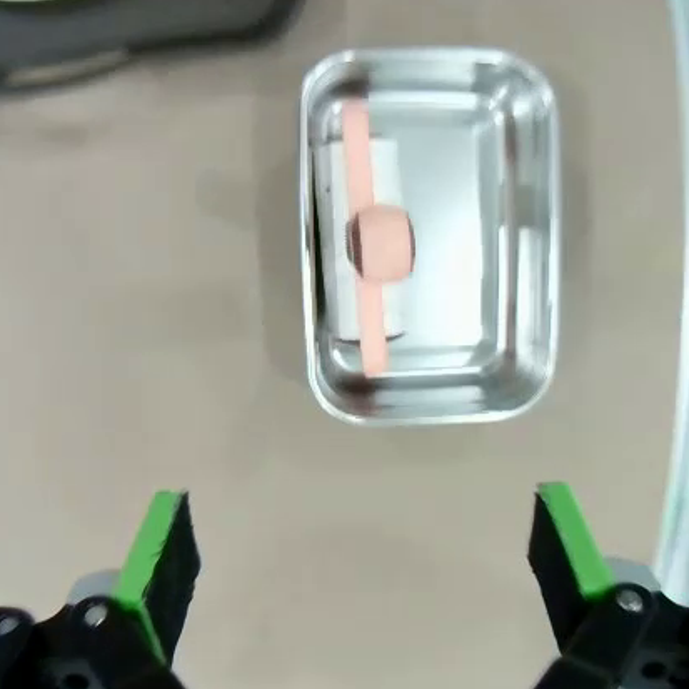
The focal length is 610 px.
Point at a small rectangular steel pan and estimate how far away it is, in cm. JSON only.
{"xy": [431, 409], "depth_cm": 31.1}
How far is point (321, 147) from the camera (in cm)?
29.6
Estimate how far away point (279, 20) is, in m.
0.30
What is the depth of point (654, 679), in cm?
9.1
